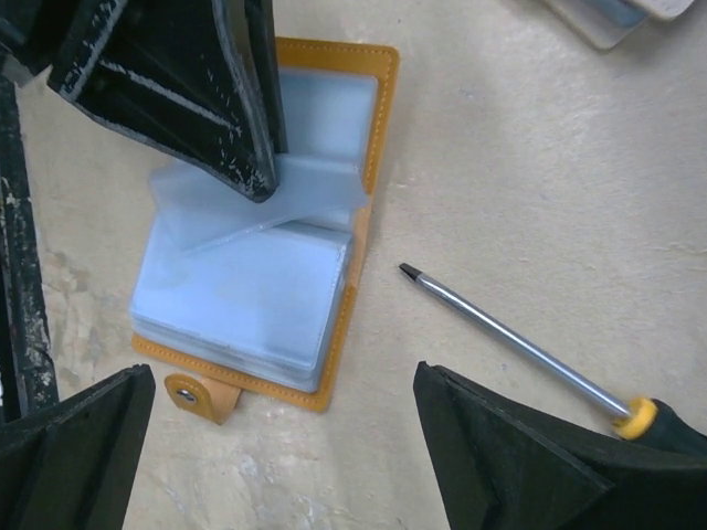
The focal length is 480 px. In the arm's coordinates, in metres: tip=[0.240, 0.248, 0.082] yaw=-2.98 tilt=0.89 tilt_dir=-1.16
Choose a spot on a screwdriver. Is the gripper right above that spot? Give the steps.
Screwdriver: pixel (651, 425)
Going straight down, the gripper lands at: (323, 339)
Error right in the image ≈ 0.117 m
Error up in the image ≈ -0.026 m
Image right, in the arm's axes = (cos(yaw), sin(yaw)) = (cos(-2.98), sin(-2.98)) = (-0.987, -0.161)
Image up, in the arm's axes = (-sin(yaw), cos(yaw)) = (0.161, -0.987)
Move = error right * image right + error up * image up = 0.117 * (-0.987, -0.161) + (-0.026) * (0.161, -0.987) = (-0.120, 0.007) m
Goal = tip + move = (0.240, 0.248) + (-0.120, 0.007) = (0.120, 0.255) m
Distance to move = sqrt((-0.120)^2 + 0.007^2) = 0.120 m
Lined up (within 0.02 m)? 0.120 >= 0.02, so no
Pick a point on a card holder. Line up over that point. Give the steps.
Card holder: pixel (309, 57)
Going straight down, the gripper lands at: (323, 339)
Error right in the image ≈ -0.006 m
Error up in the image ≈ 0.120 m
Image right, in the arm's axes = (cos(yaw), sin(yaw)) = (cos(-2.98), sin(-2.98)) = (-0.987, -0.161)
Image up, in the arm's axes = (-sin(yaw), cos(yaw)) = (0.161, -0.987)
Move = error right * image right + error up * image up = -0.006 * (-0.987, -0.161) + 0.120 * (0.161, -0.987) = (0.025, -0.117) m
Goal = tip + move = (0.240, 0.248) + (0.025, -0.117) = (0.265, 0.131) m
Distance to move = sqrt(0.025^2 + (-0.117)^2) = 0.120 m
Lined up before moving (within 0.02 m)? 0.120 >= 0.02, so no
